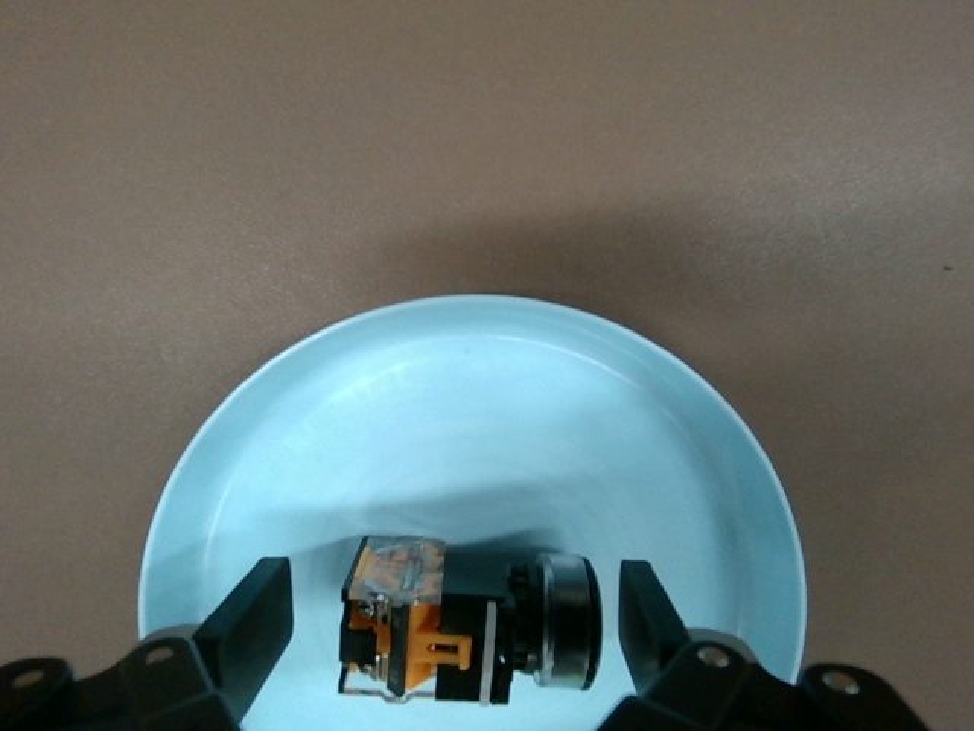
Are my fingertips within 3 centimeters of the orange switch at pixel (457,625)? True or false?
True

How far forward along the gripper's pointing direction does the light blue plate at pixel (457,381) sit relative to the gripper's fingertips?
About 0.8 centimeters, forward only.

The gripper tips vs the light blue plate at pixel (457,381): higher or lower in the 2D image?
The gripper tips are lower in the 2D image.

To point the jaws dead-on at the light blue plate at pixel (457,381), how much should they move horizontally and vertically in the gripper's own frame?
Move 0.1 centimeters to the right and 5.9 centimeters up.

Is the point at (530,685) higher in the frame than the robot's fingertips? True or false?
False.

